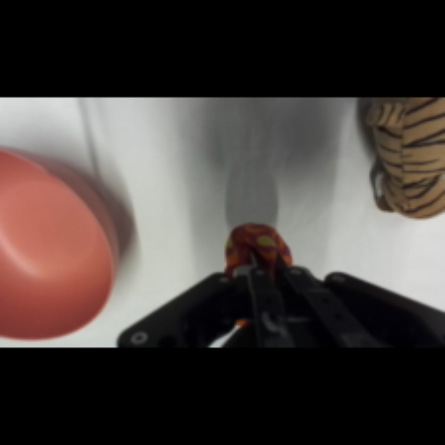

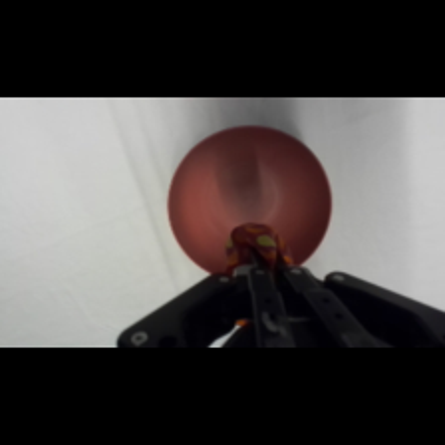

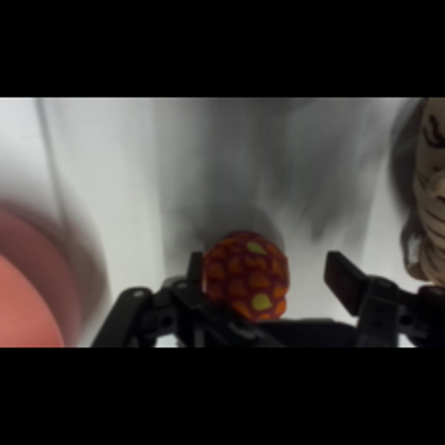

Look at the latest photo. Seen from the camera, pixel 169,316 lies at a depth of 0.105 m.
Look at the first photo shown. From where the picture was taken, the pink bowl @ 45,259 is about 0.253 m away.
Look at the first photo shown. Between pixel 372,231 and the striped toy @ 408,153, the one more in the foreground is the striped toy @ 408,153.
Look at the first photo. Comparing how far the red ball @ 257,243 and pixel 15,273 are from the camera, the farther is pixel 15,273.
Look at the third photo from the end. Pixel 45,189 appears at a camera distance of 0.226 m.
